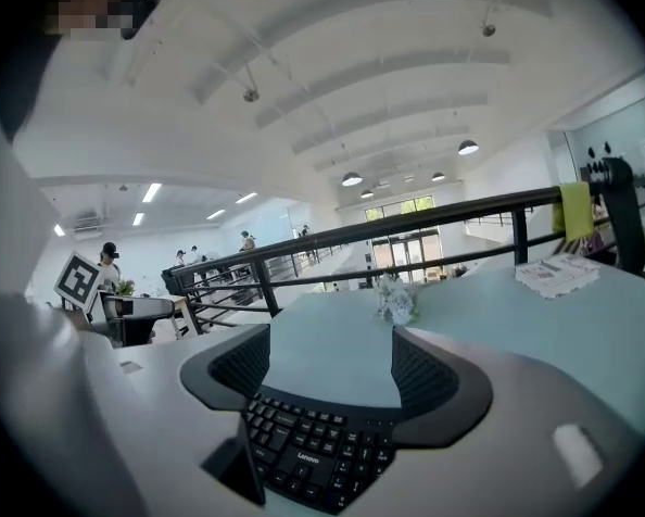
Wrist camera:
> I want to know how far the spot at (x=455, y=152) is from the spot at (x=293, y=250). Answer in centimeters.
It's about 629.4cm.
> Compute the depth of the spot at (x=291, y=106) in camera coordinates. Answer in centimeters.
Somewhere near 234.2cm.
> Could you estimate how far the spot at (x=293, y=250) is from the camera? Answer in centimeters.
The depth is 83.5cm.
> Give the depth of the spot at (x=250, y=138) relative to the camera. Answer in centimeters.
271.0cm.
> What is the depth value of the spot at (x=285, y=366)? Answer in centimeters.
It's 31.3cm away.
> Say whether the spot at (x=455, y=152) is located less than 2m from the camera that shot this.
no
